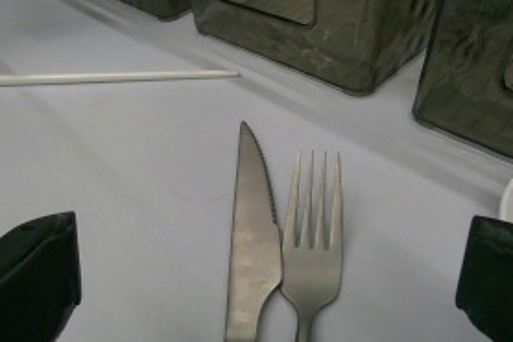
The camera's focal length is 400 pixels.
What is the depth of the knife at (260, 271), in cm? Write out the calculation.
Actual size ≈ 2.0 cm
Opposite edges: (229, 269), (280, 273)
Size in pixels = √((280 - 229)² + (273 - 269)²) = 51 px
Distance from the camera = focal length · actual size / size in pixels = 400 · 2.0 / 51 = 15.7 cm
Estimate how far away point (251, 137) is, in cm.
20.7
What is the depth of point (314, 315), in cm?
14.1
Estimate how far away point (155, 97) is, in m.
0.25
